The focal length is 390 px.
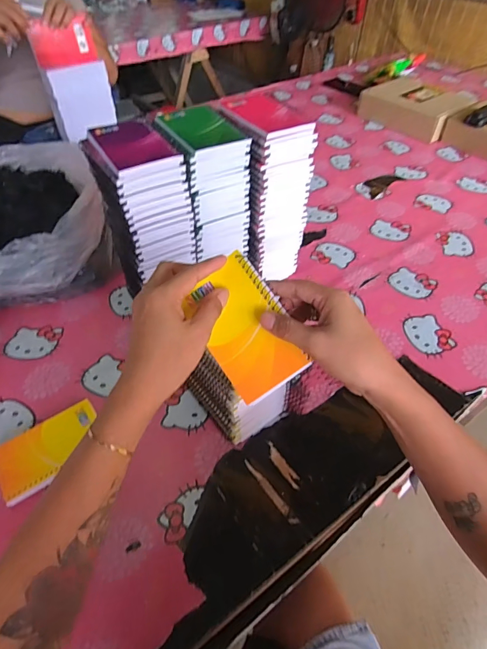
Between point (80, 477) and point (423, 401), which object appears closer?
point (80, 477)

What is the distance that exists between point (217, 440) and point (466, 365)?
0.411m

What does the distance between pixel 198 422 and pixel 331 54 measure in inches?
92.28

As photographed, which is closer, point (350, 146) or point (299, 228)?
point (299, 228)

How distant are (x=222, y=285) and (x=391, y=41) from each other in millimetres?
2159

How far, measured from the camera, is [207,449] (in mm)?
522

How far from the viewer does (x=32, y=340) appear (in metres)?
0.650

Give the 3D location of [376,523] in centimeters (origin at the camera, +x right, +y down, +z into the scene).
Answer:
(44.5, 66.7, 130.6)

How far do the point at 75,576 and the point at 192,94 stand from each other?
272.2 cm

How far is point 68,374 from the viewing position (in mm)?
602

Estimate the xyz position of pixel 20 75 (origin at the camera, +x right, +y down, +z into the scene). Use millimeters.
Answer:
(-615, -687, 1074)

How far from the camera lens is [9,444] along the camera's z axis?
0.507 meters

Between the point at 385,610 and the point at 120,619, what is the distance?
3.530ft

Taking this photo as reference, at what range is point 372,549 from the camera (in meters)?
1.231

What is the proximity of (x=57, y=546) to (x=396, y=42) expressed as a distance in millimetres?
2361

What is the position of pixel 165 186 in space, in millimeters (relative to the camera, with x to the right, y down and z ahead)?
(-98, -173, 487)

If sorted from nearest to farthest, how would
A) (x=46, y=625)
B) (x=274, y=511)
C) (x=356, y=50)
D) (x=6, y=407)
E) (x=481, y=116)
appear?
(x=46, y=625), (x=274, y=511), (x=6, y=407), (x=481, y=116), (x=356, y=50)

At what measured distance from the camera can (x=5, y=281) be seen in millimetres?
644

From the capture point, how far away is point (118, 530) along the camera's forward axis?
0.454m

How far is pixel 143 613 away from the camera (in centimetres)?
40.5

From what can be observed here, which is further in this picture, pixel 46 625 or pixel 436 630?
pixel 436 630

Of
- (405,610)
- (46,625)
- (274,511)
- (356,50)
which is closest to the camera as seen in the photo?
(46,625)

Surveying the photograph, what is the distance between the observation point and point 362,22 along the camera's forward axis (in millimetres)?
1977
